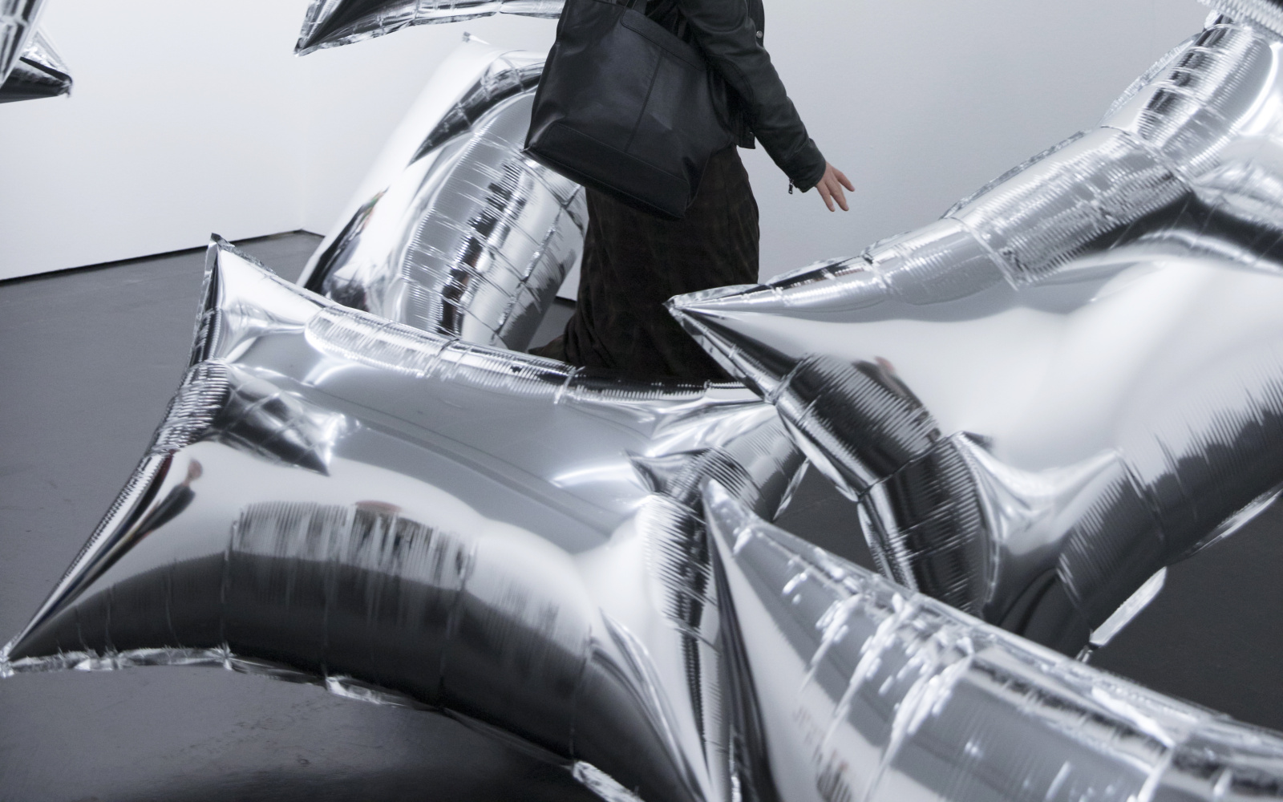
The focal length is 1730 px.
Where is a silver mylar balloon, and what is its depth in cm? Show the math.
Location: (459, 212)
Opposite edges: (417, 327), (517, 53)
Size in pixels = √((517 - 417)² + (327 - 53)²) = 292 px
Physical size ≈ 75.3 cm
Distance from the camera = focal length · physical size / size in pixels = 1730 · 75.3 / 292 = 446.1 cm
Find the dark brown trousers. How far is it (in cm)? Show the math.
Location: (658, 276)
Opposite edges: (584, 366), (746, 173)
Size in pixels = √((746 - 584)² + (366 - 173)²) = 252 px
Physical size ≈ 66.5 cm
Distance from the camera = focal length · physical size / size in pixels = 1730 · 66.5 / 252 = 456.5 cm
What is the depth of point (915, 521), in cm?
309.4
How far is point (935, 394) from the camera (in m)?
3.037
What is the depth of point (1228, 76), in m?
3.185
